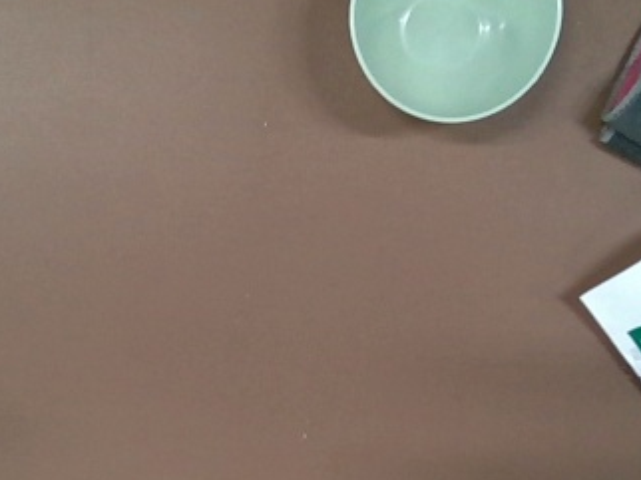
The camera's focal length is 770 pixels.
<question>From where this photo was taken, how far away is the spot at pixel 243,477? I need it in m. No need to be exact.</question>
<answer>That's 0.54 meters.</answer>
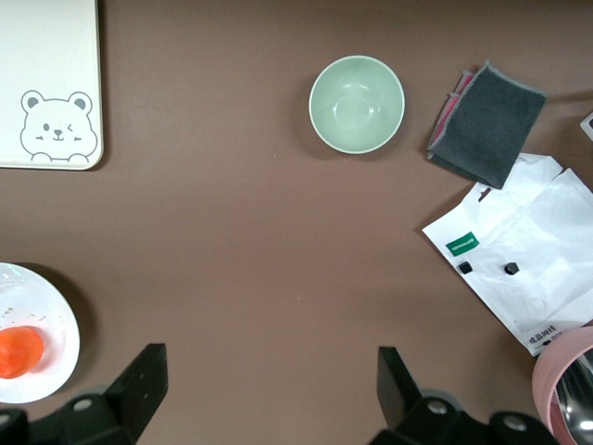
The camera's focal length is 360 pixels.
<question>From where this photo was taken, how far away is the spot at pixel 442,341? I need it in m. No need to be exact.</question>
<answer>That's 0.55 meters.</answer>
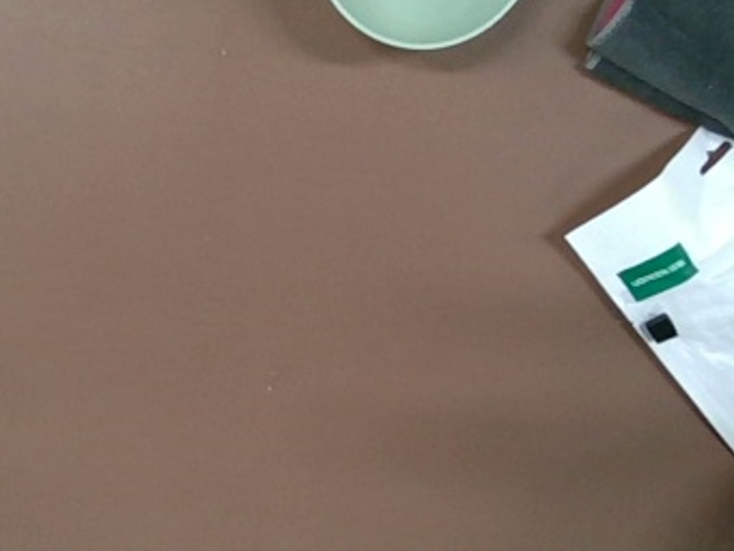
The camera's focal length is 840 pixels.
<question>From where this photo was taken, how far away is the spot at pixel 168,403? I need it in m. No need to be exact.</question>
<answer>That's 0.54 meters.</answer>
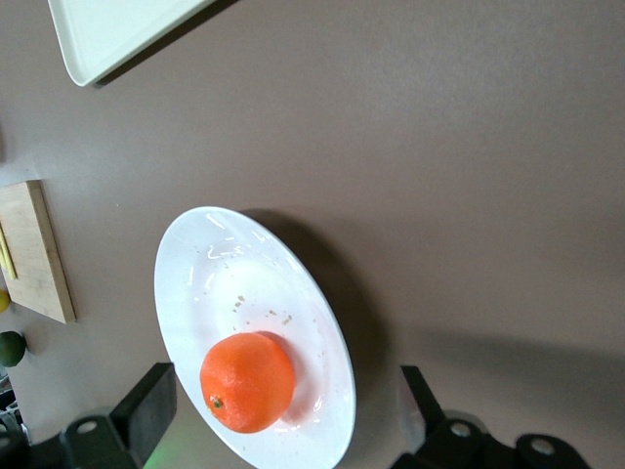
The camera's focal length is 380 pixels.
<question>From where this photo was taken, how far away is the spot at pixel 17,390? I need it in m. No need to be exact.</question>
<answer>That's 1.15 meters.</answer>
